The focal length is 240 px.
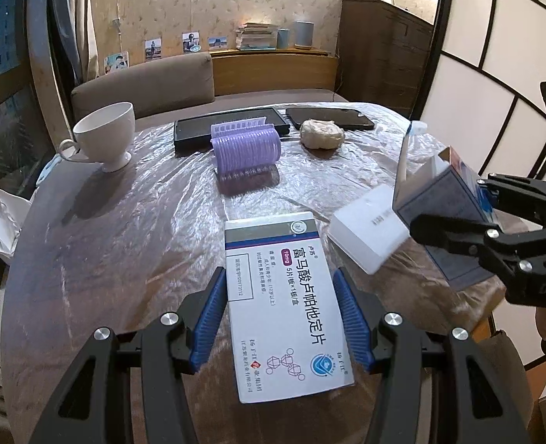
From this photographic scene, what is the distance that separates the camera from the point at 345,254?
0.598 feet

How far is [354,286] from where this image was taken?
97 mm

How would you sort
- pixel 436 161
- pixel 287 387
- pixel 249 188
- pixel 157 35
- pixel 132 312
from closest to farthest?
1. pixel 287 387
2. pixel 436 161
3. pixel 132 312
4. pixel 249 188
5. pixel 157 35

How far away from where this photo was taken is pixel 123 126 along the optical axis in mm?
214

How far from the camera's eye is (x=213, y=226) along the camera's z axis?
196 mm

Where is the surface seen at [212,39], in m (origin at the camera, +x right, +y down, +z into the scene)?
(-0.432, -1.255, 1.263)

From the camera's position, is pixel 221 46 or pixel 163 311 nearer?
pixel 163 311

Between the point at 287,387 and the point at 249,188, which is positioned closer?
the point at 287,387

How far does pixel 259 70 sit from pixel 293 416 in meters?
1.761

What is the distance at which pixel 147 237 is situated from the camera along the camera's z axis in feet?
0.601

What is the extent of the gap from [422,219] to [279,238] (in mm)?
75

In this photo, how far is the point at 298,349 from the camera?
85 millimetres

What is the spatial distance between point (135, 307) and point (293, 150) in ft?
0.774

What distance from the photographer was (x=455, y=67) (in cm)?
67.7

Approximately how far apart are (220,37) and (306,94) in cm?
76.0

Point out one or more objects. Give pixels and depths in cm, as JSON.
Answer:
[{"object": "round table", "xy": [126, 236], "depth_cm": 18.3}, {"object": "crumpled tissue ball", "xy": [320, 134], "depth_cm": 26.6}, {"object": "white cup", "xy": [107, 134], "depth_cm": 20.0}, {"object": "sofa", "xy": [146, 87], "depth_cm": 110.7}, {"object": "purple hair roller", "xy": [247, 148], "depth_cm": 22.0}, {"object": "white medicine box", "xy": [285, 312], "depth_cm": 9.4}]

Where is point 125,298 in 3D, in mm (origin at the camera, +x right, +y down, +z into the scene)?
(-109, 57, 145)

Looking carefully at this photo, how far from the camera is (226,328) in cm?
13.9
